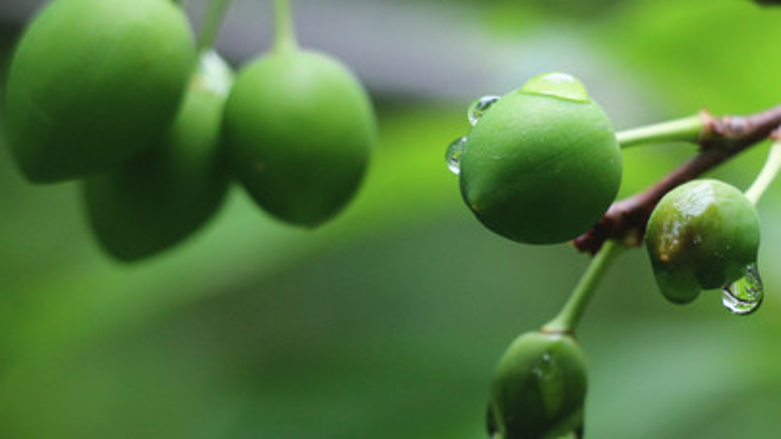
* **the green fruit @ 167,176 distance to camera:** 11.8cm
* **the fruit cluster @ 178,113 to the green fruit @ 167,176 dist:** 0.4cm
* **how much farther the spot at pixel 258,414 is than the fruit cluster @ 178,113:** 5.8cm
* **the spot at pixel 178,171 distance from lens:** 11.8cm
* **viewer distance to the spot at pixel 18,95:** 11.1cm
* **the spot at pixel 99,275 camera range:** 15.6cm
